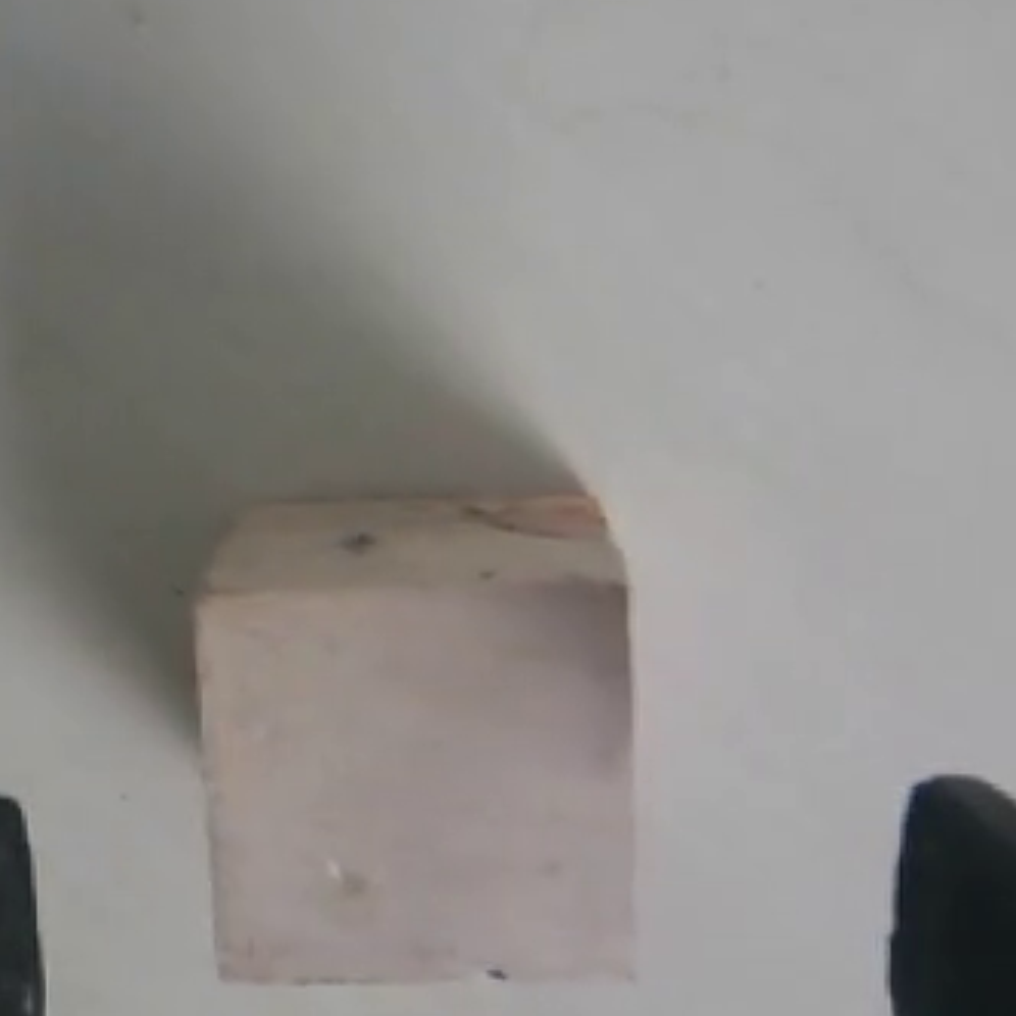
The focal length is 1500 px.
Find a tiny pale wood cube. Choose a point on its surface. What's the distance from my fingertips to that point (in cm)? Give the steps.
Where the fingertips would meet: pixel (467, 905), depth ~ 12.0 cm
Tiny pale wood cube: pixel (414, 662), depth ~ 13.8 cm
Forward = object depth - fingertip depth = 13.8 - 12.0 = 1.8 cm
Right of the fingertips ~ -0.5 cm
Down from the fingertips ~ -1.7 cm
Straight-line distance = sqrt(forward**2 + right**2 + down**2) = sqrt(1.8**2 + (-0.5)**2 + (-1.7)**2) = 2.5 cm
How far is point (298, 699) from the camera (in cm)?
13.8
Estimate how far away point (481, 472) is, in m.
0.175
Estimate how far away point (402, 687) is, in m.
0.138
